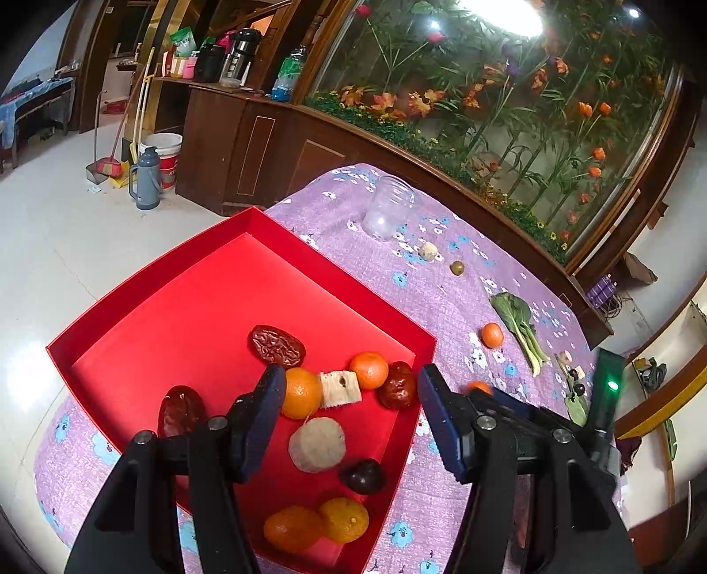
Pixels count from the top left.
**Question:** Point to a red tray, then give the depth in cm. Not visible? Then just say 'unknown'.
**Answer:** (146, 283), 16 centimetres

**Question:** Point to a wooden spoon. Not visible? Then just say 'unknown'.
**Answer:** unknown

